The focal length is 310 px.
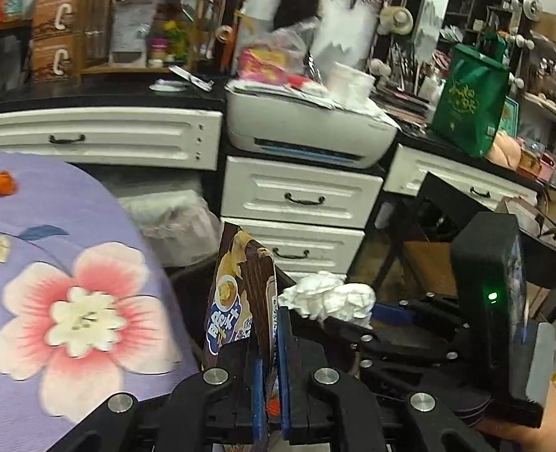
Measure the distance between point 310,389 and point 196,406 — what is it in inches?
1.14

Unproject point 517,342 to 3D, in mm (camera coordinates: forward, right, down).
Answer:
(106, 115, 54)

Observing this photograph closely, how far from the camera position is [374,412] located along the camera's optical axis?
5.9 cm

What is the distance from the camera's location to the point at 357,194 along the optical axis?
845 mm

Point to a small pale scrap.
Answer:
(0, 247)

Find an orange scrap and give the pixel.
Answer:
[0,183]

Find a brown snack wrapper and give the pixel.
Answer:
[238, 297]

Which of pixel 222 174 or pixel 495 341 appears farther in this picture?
pixel 222 174

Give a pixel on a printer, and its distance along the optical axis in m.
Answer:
(311,127), 0.674 m

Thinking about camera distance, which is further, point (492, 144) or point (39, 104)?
point (492, 144)

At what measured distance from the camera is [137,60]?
2.399ft

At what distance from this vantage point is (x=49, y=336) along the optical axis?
0.164m

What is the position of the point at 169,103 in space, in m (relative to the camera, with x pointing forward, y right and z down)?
(0.643, -0.248, -0.285)

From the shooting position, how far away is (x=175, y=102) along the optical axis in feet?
2.112

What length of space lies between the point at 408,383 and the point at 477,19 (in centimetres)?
267.2

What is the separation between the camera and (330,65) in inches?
40.16

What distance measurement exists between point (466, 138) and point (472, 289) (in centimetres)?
86.3

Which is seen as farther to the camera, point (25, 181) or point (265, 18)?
point (265, 18)

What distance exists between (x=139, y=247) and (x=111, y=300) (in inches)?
2.63

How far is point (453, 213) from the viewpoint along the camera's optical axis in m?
0.655

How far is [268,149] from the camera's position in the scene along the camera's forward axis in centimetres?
72.5
